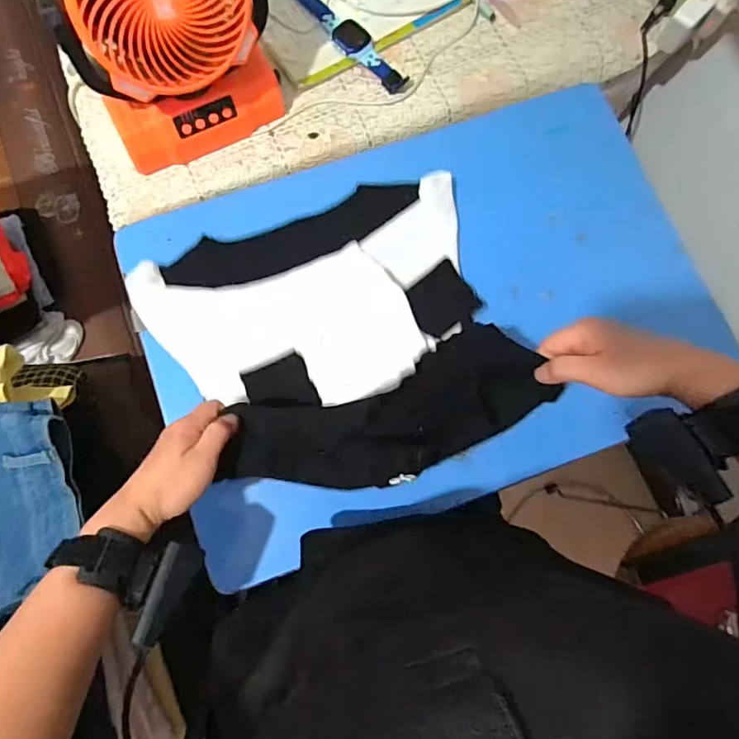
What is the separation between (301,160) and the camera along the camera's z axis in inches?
23.51

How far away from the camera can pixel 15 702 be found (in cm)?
27.5

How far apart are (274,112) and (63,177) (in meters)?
0.581

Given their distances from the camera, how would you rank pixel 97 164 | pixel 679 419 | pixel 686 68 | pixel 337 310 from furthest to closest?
pixel 686 68 > pixel 97 164 > pixel 337 310 > pixel 679 419

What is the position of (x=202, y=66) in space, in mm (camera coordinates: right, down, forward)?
(-161, -293, 465)

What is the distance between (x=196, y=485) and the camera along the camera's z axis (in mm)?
380

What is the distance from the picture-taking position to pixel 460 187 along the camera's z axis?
0.577m

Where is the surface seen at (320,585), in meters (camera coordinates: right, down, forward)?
(-0.038, 0.160, 0.391)

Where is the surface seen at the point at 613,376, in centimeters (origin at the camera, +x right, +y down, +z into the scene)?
(18.0, 0.4, 39.7)

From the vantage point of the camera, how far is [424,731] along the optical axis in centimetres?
17.1

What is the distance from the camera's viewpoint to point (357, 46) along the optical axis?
1.996 feet

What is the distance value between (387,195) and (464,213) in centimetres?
9.1

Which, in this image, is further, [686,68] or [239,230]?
[686,68]

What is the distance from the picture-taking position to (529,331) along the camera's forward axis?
0.562m

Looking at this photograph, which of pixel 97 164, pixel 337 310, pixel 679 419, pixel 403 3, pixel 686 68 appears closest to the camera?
pixel 679 419

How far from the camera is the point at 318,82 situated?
23.92 inches

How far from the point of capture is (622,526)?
1210 mm

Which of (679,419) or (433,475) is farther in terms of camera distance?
(433,475)

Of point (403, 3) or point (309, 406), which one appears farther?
point (403, 3)

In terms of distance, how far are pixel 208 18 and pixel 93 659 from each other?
514 millimetres

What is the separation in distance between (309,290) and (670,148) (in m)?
0.693

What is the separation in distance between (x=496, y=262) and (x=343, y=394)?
23.6cm

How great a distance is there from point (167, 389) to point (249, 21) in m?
0.367
